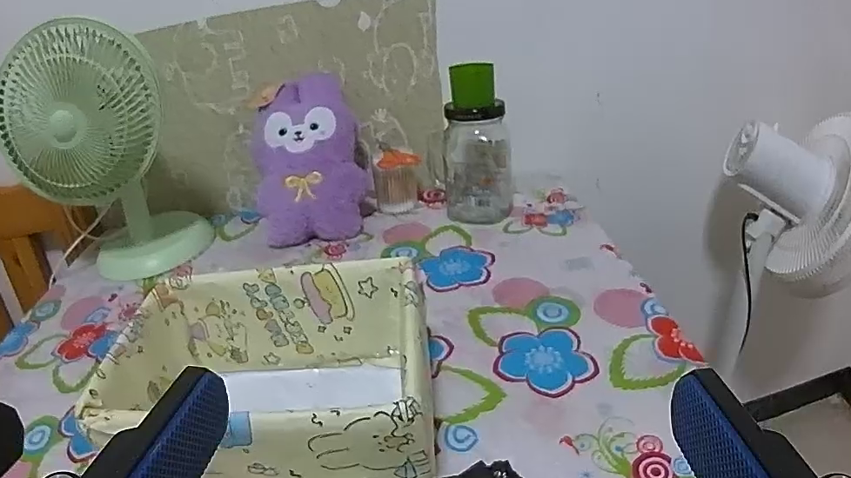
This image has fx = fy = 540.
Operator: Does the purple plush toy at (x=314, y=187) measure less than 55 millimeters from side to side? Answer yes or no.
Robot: no
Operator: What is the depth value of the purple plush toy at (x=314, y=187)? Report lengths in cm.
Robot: 60.4 centimeters
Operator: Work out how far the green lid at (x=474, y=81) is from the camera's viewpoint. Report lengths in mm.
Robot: 577 millimeters
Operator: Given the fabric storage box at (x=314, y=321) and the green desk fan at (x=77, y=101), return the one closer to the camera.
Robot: the fabric storage box
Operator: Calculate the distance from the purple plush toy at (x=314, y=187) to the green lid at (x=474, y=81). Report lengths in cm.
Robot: 21.8 centimeters
